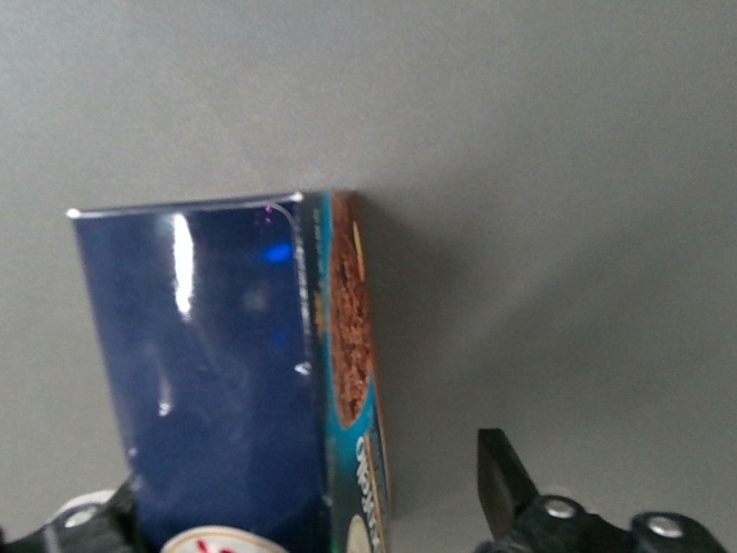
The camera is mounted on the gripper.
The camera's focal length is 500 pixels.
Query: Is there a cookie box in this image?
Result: Yes
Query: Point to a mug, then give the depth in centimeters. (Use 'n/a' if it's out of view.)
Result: n/a
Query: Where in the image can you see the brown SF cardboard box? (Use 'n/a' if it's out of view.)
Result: n/a
